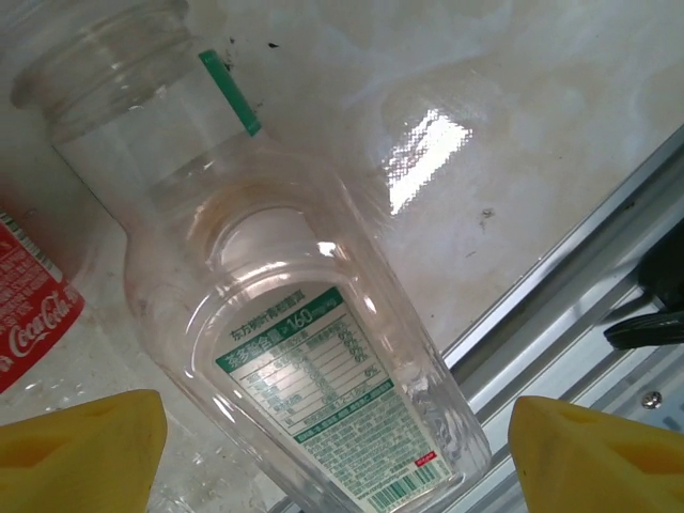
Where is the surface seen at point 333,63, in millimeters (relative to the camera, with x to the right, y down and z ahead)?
(0, -57, 121)

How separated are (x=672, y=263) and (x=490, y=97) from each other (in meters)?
0.106

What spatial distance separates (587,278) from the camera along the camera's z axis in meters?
0.172

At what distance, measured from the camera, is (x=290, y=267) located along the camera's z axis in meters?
0.087

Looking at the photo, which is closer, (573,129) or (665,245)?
(573,129)

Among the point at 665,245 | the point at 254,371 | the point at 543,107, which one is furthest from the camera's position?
the point at 665,245

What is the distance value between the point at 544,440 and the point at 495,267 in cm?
8.8

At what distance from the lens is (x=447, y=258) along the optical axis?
6.06 inches

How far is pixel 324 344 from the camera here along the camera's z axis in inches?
3.60

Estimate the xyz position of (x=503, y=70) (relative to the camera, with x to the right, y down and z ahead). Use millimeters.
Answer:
(53, -59, 130)

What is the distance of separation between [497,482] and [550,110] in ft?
0.585

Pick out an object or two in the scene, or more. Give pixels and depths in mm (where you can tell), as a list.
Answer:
- worktop [514, 128]: 138 mm
- clear green-label bottle [322, 353]

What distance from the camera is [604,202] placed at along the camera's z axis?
6.13 inches

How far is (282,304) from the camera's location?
8.7cm

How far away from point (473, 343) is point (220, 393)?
0.382 feet

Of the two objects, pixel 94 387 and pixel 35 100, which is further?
pixel 94 387

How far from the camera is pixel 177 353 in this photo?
0.092 meters

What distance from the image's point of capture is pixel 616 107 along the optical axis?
0.463 feet
